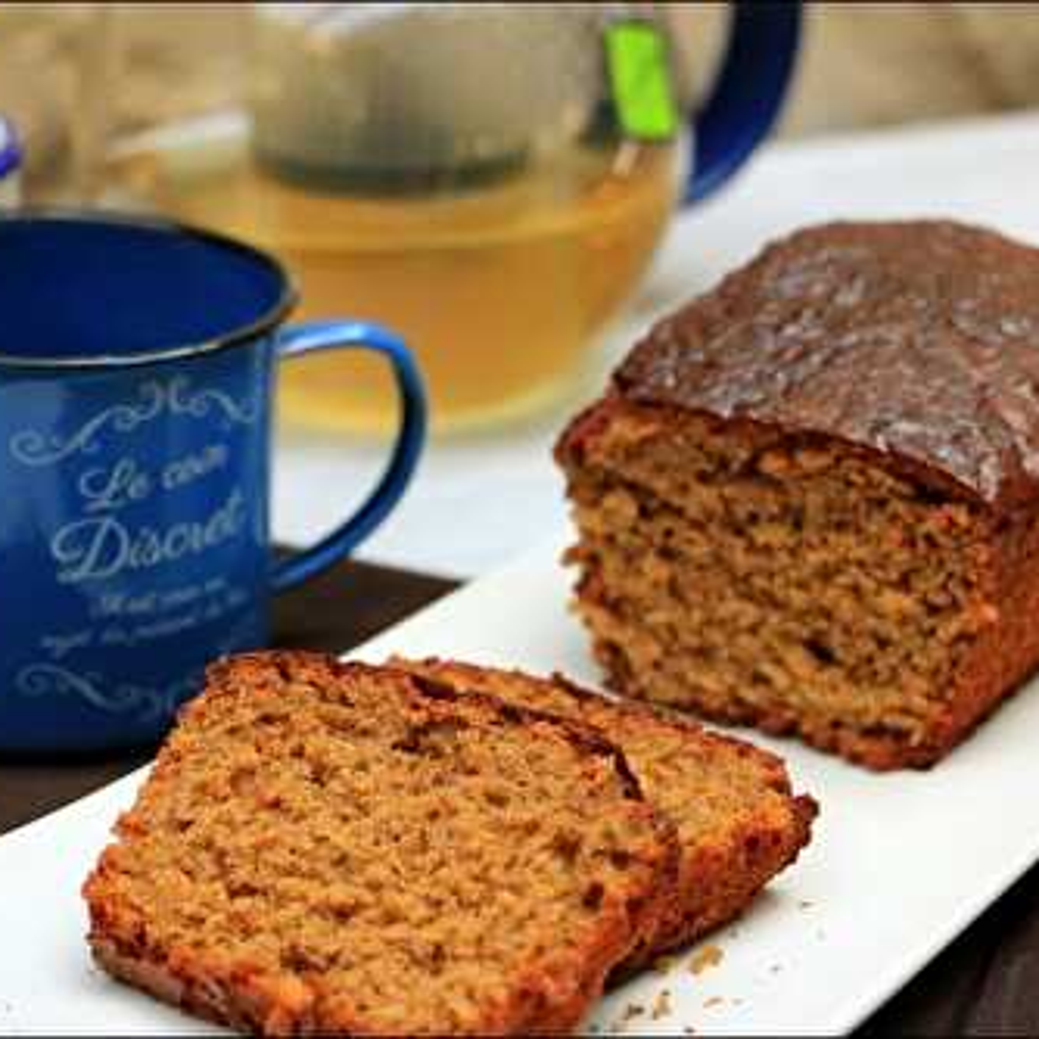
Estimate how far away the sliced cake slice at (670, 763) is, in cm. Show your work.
Edges: (405, 659), (642, 968)
True size ≈ 6.1 cm
Size in pixels = √((642 − 405)² + (968 − 659)²) = 389 px
Focal length ≈ 3530 px
Depth = focal length × true size / size in pixels = 3530 × 6.1 / 389 = 55.4 cm
